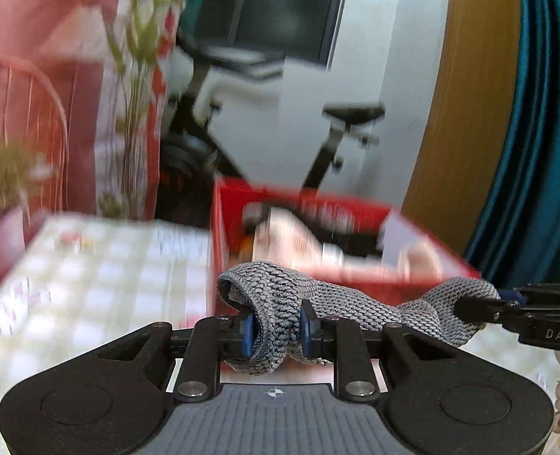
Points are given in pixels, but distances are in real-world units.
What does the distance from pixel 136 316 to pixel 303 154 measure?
1.19 m

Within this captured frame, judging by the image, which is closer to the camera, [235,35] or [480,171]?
[480,171]

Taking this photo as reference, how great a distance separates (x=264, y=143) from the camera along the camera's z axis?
132.2 cm

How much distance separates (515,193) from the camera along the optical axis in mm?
732

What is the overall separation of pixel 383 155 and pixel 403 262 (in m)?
0.93

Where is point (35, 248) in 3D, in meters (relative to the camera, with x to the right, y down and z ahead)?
(-0.404, 0.030, 0.339)

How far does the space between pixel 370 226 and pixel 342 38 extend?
112.5 centimetres

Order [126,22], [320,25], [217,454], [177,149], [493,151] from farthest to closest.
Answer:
[320,25] > [177,149] > [493,151] > [126,22] > [217,454]

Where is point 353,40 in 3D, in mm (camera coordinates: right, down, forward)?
(355, -907, 1127)

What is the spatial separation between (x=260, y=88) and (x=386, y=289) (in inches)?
48.27

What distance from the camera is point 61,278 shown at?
0.998ft

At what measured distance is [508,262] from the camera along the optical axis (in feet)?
2.41

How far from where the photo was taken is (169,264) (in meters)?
0.41

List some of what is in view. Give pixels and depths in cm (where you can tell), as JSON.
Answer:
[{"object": "grey knitted cloth", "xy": [342, 303]}, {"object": "bench", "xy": [102, 269], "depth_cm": 35.3}]

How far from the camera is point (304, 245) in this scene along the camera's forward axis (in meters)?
0.27

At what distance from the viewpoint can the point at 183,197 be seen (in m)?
1.11

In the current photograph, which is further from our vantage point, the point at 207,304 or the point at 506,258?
the point at 506,258

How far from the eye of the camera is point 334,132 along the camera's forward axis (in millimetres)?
1048
